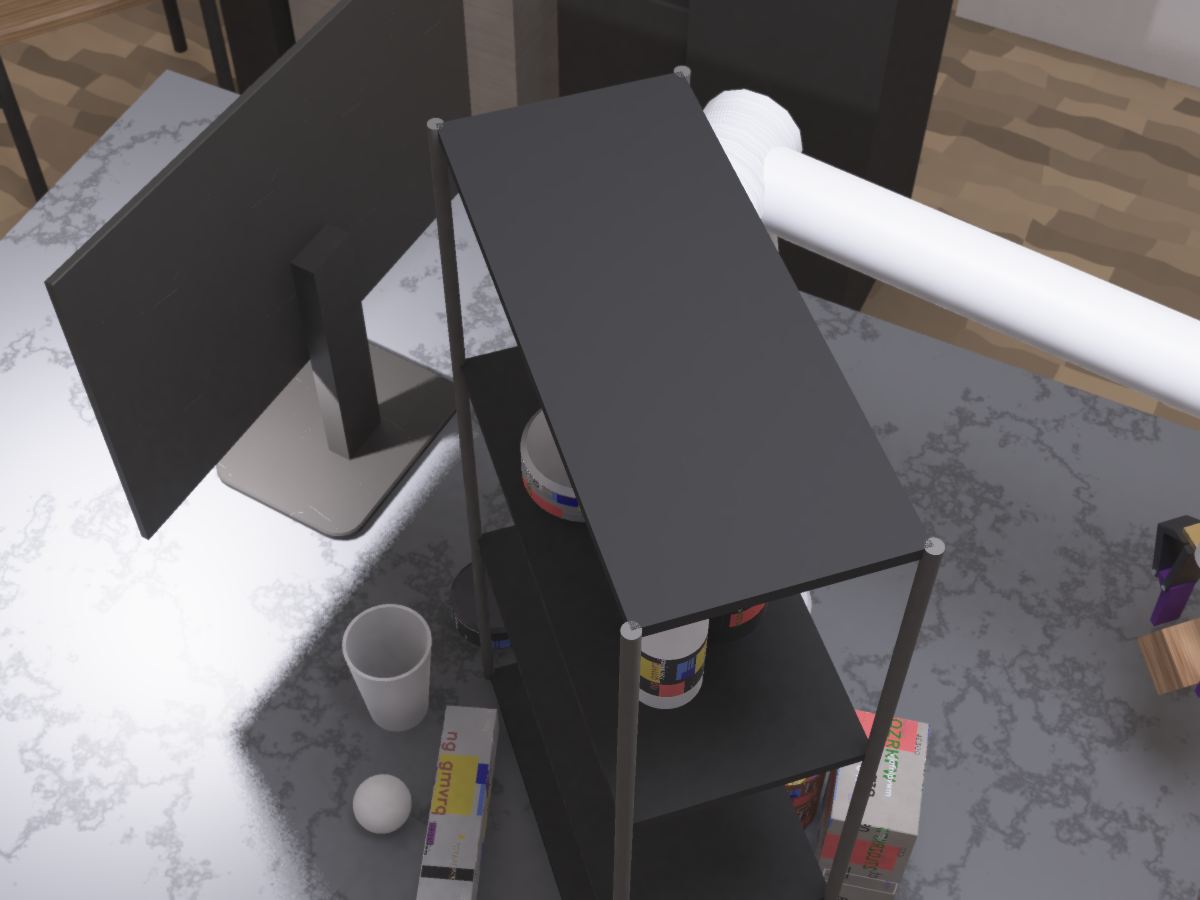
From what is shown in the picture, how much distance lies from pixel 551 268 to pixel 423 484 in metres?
0.755

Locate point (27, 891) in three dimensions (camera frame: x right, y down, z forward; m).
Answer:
(-0.479, 0.369, 1.399)

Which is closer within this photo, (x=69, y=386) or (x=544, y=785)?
(x=544, y=785)

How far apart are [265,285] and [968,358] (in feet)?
2.451

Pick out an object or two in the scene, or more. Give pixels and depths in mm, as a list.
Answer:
- ball (382, 803): 1397 mm
- cup (388, 655): 1487 mm

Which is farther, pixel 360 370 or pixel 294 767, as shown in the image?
pixel 360 370

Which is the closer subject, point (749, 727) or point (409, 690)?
point (749, 727)

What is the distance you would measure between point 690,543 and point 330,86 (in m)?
0.727

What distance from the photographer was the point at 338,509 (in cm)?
162.2

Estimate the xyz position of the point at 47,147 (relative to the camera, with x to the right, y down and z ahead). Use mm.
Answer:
(-1088, -596, 3296)

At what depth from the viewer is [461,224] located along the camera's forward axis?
73.55 inches

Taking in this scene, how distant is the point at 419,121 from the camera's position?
1555mm

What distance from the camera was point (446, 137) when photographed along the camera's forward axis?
3.239ft

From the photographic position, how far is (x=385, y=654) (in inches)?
58.46

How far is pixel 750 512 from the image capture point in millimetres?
826

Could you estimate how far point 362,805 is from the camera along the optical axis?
1.401 meters

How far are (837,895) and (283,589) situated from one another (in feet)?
2.141

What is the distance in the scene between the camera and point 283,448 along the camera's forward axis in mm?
1666
